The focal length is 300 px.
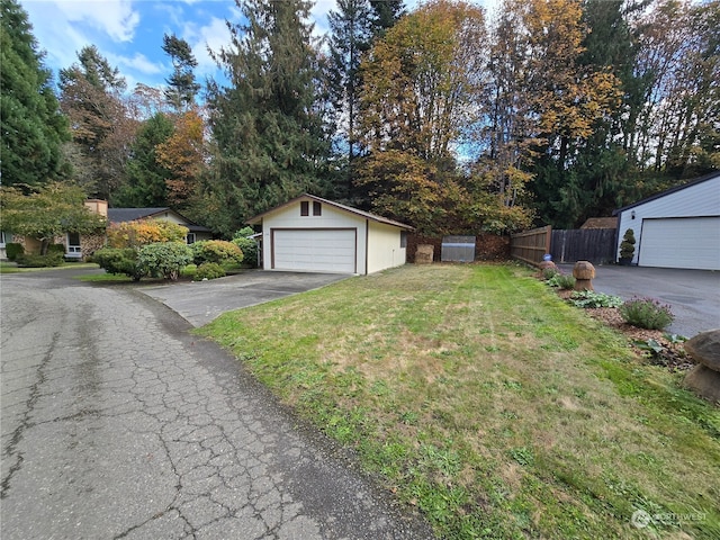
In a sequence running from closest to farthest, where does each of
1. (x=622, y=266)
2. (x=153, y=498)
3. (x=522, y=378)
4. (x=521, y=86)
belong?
(x=153, y=498) → (x=522, y=378) → (x=622, y=266) → (x=521, y=86)

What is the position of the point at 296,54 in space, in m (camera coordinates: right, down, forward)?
(-3.69, -12.49, 17.48)

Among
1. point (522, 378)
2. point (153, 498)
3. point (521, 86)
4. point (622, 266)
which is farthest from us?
point (521, 86)

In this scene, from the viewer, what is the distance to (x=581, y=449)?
1979 mm

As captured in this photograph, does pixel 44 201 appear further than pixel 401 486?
Yes

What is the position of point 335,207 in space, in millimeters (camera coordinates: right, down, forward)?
(-935, -2414, 11656)

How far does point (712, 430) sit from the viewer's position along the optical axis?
2.12 metres

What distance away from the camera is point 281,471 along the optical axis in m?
1.87

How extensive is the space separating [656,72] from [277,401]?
84.2 ft

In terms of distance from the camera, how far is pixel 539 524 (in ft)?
4.86

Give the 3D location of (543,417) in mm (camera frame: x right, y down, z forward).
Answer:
(1414, 1138, 2318)

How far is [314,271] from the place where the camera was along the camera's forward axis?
12469 millimetres

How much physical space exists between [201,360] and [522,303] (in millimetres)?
5699

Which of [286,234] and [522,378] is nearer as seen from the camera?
[522,378]

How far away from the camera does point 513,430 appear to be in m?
2.19

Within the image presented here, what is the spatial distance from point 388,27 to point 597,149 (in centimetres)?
1446

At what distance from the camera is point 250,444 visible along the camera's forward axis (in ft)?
6.99

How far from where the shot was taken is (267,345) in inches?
157

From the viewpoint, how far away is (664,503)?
1.57 m

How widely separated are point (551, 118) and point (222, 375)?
64.4 ft

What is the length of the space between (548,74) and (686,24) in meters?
8.04

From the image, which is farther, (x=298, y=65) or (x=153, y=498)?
(x=298, y=65)

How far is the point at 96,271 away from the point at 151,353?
525 inches
